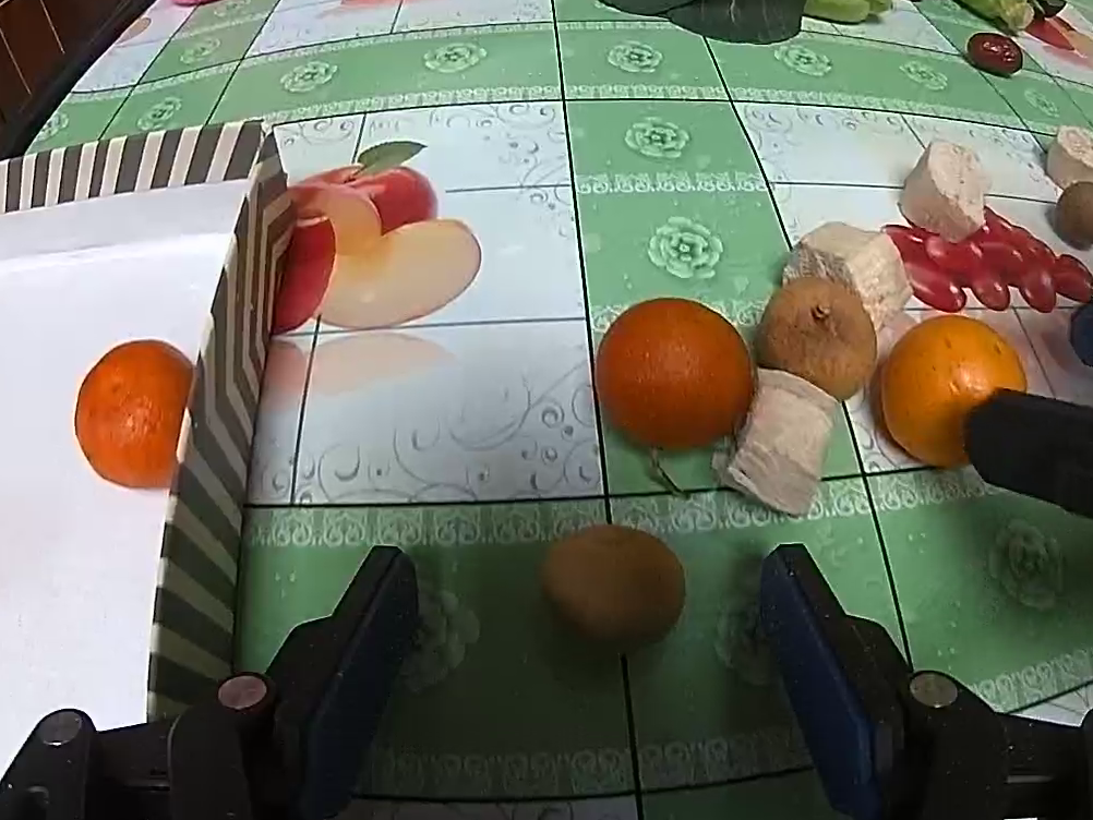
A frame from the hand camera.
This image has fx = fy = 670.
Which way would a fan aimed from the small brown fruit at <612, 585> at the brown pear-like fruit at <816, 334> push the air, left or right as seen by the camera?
Right.
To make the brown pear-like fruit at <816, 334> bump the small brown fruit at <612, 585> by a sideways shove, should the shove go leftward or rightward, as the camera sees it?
Leftward.
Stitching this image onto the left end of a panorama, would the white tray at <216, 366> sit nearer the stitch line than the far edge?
No.
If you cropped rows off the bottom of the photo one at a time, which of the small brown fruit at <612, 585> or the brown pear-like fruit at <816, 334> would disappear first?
The small brown fruit.
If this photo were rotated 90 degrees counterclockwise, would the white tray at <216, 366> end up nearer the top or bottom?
Bottom.
